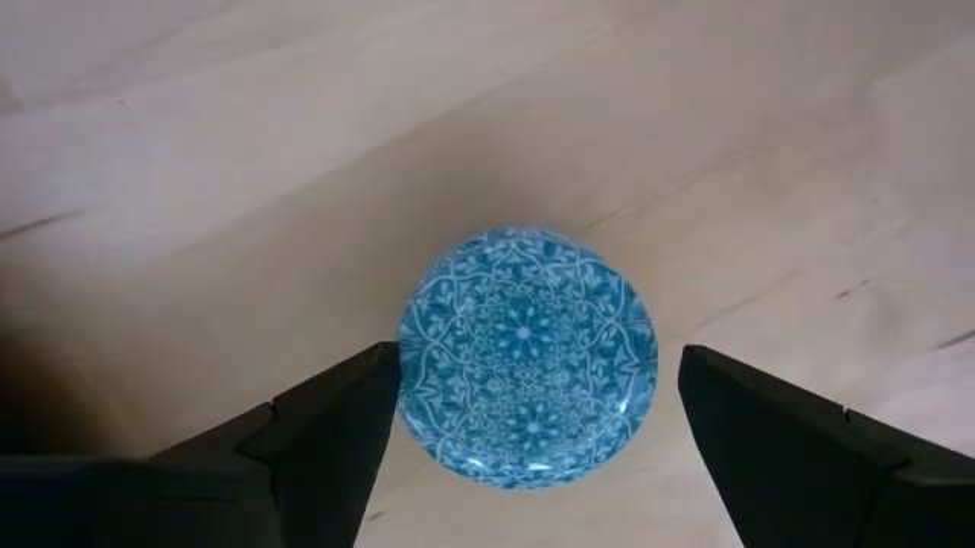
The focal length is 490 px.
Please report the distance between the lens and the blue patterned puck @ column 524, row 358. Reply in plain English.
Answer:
Estimated at 0.11 m.
